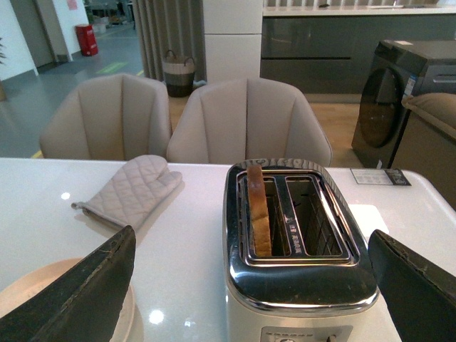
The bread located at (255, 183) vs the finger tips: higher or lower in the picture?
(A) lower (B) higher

(B)

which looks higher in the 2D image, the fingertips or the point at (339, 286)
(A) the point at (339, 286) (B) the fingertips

(B)

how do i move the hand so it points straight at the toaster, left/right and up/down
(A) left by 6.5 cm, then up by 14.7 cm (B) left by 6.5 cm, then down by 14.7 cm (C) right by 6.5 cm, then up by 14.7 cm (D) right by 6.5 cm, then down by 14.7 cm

(D)

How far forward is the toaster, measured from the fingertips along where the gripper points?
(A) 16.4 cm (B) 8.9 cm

(B)

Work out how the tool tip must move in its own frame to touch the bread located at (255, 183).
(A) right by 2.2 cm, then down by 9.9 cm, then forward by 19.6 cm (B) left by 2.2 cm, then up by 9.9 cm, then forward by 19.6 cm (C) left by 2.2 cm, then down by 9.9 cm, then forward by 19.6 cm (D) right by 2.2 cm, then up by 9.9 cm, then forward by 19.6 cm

(A)

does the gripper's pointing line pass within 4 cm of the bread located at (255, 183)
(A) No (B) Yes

(A)

